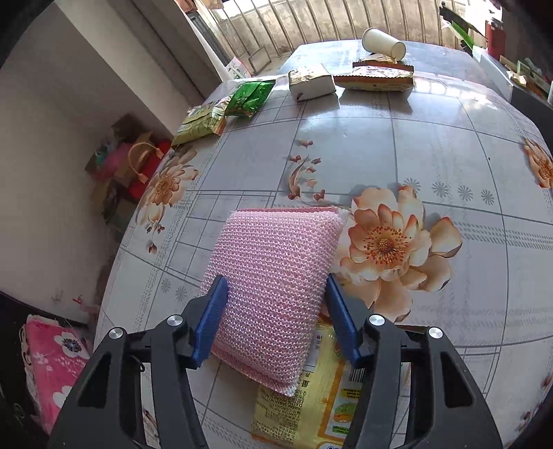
Operator: Quick check: how far is the spot at column 198, row 176 from the spot at column 321, row 201, in centimetres? Just the number.
Robot: 15.8
Operator: Tell me the distance between the spot at column 273, row 267 and the spot at column 229, row 94. Use centimetres. Just the number.
Robot: 38.5
Operator: Give me the range from the camera to the spot at column 229, row 94. Use centimetres. Just the number.
Robot: 35.1
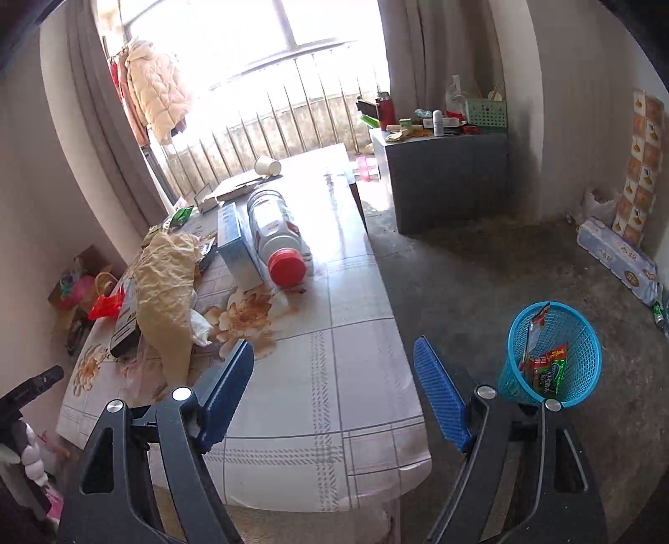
Operator: Quick check: how far is the spot at column 145, row 132 from the spot at column 419, row 213, in centimetres? Just the number.
Robot: 199.9
Operator: Tell me the distance between the spot at column 304, row 142 and the spot at column 236, row 163. Use centimetres. Just the number.
Robot: 67.9
Operator: Give me the range from the camera to the spot at column 236, row 163. Use centimetres. Just the number.
Robot: 215.9
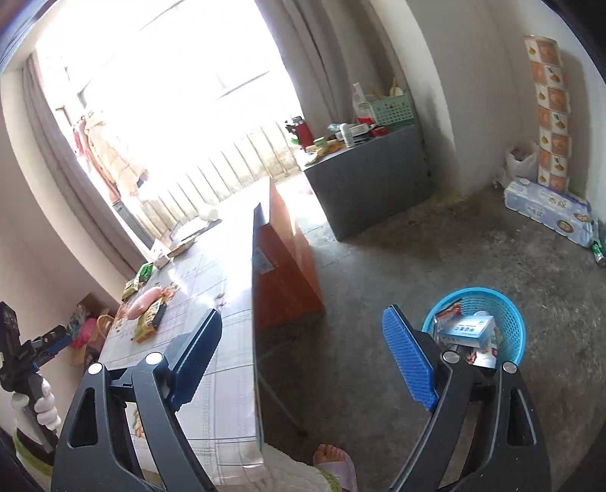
Operator: Quick check: how far is the spot at column 416, row 327 from the spot at column 383, row 383, in centimetres? Just the number.
Robot: 20.6
Operator: Tell me the distance between the spot at column 119, row 333 and the spot at column 399, row 119. Use centimetres. Just the number.
Robot: 131.3
Operator: Give me the range from the camera to the spot at column 221, row 272. Use centimetres. Just the number.
Robot: 45.0
